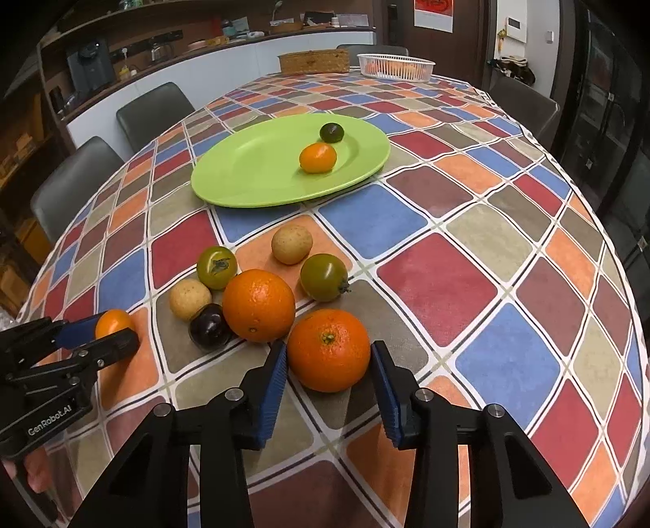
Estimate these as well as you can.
Operator: What distance separates the glossy green plate near 252,171 from the camera? In inches, please. Digits only.
Robot: 9.6
Operator: Point 186,89 is further than point 330,270 by how much? In inches, please. Digits only.
Robot: 28.7
Operator: Report the depth value at point 349,248. In inches, please. Digits only.
Robot: 6.9
Operator: Can you tell how far point 234,102 is from the camera? In inches, please. Digits only.
Robot: 19.9
Operator: Point 228,88 is how far from the camera? In inches, please. Digits only.
Robot: 45.8
Operator: Which is closer to where the photo was taken from, point 275,337 or point 291,124?
Robot: point 275,337
